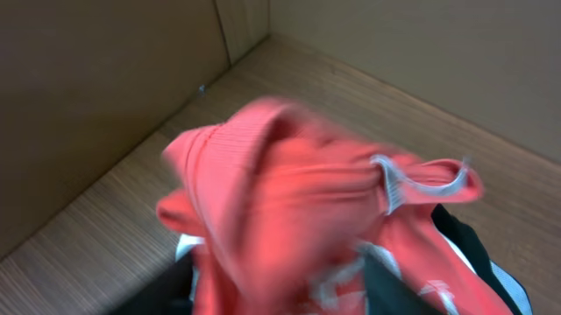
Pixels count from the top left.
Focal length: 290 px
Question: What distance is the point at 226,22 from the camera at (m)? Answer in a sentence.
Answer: The point at 226,22 appears at a camera distance of 0.420 metres.

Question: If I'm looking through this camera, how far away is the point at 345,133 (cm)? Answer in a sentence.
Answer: The point at 345,133 appears at a camera distance of 40.4 centimetres.

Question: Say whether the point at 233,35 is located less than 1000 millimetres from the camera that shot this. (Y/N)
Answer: Y

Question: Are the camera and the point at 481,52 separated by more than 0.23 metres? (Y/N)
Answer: Y

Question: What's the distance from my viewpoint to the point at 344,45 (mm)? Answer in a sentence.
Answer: In camera coordinates, the point at 344,45 has a depth of 437 millimetres.

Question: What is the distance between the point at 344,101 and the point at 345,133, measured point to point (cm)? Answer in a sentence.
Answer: The actual distance between the point at 344,101 and the point at 345,133 is close to 6.1 centimetres.

